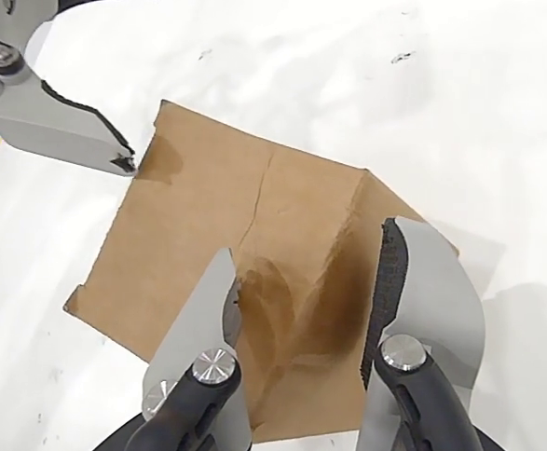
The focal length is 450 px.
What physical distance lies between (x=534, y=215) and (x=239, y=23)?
252 mm

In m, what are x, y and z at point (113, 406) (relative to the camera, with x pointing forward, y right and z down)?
(0.287, -0.104, 0.115)

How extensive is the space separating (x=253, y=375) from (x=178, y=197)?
0.199ft

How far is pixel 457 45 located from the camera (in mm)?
203

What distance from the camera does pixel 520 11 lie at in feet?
0.611

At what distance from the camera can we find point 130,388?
0.281 metres

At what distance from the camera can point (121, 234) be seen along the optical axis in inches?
5.89

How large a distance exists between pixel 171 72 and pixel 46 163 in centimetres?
19.7

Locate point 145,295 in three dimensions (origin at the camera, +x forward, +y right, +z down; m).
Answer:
(0.141, -0.041, 0.022)

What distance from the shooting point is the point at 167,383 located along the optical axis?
0.086 metres

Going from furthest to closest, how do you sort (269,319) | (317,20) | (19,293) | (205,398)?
(19,293) > (317,20) > (269,319) > (205,398)

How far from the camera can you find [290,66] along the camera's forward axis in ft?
0.911

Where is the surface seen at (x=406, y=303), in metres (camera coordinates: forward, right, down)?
(0.089, 0.026, 0.016)

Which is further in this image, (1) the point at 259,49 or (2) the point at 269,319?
(1) the point at 259,49

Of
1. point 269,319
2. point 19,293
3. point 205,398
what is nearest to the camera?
point 205,398

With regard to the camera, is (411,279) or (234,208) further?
(234,208)

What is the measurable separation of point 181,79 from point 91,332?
198mm

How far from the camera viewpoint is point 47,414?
335mm

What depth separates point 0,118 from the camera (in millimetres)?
141

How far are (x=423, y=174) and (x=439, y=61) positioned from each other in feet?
0.190

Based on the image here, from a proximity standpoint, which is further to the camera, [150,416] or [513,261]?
[513,261]

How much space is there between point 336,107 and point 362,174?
0.137m

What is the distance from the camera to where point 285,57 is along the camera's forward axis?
28.4cm
